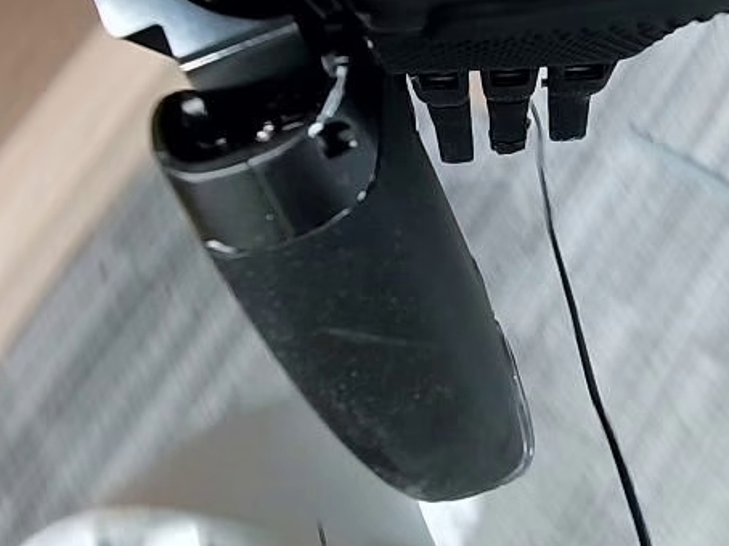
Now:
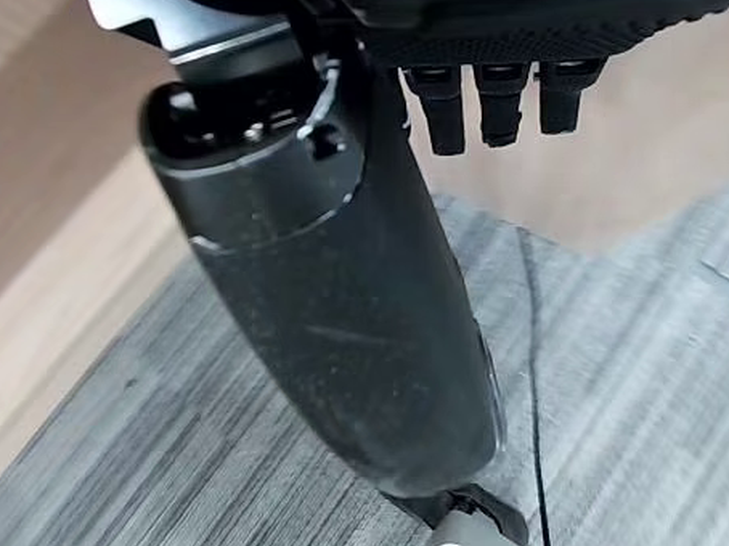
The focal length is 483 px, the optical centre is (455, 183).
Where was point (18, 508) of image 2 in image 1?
[7, 391]
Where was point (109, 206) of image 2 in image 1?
[70, 100]
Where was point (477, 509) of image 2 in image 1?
hidden
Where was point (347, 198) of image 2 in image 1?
on the gripper
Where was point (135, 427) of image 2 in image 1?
[111, 311]
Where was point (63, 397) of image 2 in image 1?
[43, 287]
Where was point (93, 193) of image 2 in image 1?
[55, 90]
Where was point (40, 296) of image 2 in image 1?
[13, 185]
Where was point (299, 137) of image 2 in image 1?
moved
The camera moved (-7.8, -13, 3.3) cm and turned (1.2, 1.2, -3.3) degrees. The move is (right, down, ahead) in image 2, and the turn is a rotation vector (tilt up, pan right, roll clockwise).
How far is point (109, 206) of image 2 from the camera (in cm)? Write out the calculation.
Match in image 1: (70, 100)
Lens distortion: small
With the camera's turn undone = (70, 100) rotated by (-1.2, -1.2, 3.3) degrees = (60, 86)
Disparity in y = 86 − 206 = -120 px
Pixels from centre = 86 − 183 = -97 px
Depth = (focal length × move down − pixels from centre × move ahead) ÷ disparity = (483 × (-13) − (-97) × 3.3) ÷ (-120) = (-6279 − (-320.1)) ÷ (-120) = -5958.9 ÷ (-120) = 49.7 cm
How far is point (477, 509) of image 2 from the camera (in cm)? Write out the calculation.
Match in image 1: hidden, so can't triangulate
Depth by eye ≈ 47.2 cm
